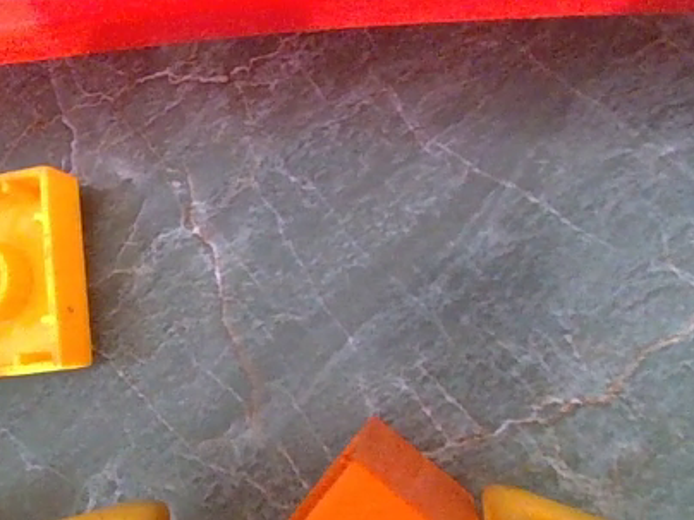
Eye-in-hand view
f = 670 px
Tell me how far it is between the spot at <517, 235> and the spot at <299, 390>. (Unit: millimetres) 41 millimetres
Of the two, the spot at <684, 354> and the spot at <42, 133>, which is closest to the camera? The spot at <684, 354>
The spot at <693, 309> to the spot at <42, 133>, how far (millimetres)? 110 millimetres
